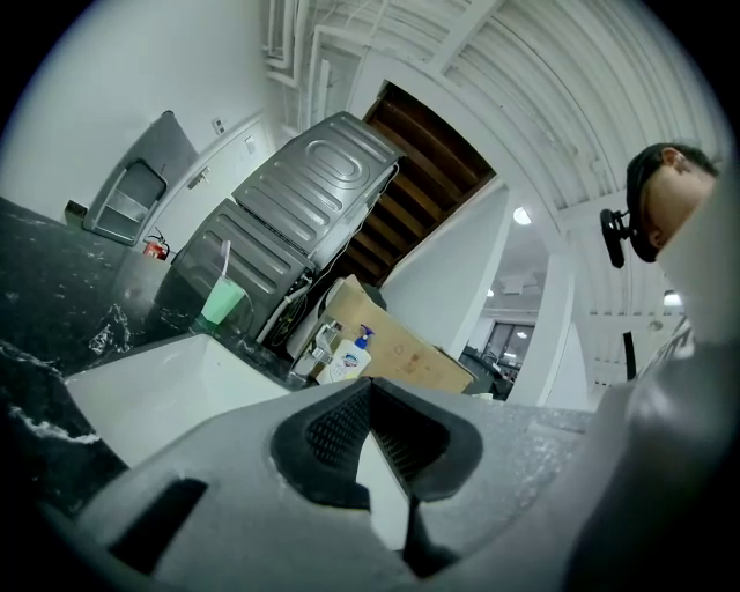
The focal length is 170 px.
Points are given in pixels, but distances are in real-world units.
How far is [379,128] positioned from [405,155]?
0.881m

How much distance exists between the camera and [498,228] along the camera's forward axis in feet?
3.476

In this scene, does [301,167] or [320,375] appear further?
[301,167]

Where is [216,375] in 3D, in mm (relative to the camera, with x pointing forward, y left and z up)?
(275, 327, -178)

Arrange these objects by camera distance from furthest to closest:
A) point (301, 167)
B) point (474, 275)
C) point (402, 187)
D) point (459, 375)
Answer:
point (402, 187)
point (474, 275)
point (301, 167)
point (459, 375)

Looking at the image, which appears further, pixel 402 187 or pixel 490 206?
pixel 402 187

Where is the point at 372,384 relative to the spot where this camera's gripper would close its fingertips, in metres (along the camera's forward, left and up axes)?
(-0.012, 0.007, -0.003)

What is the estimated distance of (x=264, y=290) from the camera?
0.635 metres

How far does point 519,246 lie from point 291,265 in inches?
124.16

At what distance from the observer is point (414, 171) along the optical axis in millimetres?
1515

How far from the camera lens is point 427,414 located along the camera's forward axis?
0.063 metres

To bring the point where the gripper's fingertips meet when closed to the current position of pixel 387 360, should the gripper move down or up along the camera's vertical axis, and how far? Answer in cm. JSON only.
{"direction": "down", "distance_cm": 15.3}

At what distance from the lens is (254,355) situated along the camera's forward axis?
340 millimetres

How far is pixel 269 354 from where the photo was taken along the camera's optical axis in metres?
0.391

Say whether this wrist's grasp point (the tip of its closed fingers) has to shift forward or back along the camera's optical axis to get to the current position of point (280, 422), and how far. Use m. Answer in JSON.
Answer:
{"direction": "back", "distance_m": 0.056}

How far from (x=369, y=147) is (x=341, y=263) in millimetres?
1751

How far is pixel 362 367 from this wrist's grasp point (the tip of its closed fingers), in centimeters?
36.5

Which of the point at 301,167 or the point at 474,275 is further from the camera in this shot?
the point at 474,275

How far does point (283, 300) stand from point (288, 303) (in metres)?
0.024

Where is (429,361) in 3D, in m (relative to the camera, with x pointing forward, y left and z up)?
(0.519, -0.186, -0.225)

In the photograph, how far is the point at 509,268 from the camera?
2.766 meters

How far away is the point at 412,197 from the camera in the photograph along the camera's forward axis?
1647mm

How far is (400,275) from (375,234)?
0.650m

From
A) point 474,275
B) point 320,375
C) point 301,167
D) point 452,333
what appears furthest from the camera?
point 474,275

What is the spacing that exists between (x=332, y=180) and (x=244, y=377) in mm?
836

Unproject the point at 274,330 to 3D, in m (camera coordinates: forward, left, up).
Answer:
(0.739, 0.450, -0.181)

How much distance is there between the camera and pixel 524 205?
1.185 metres
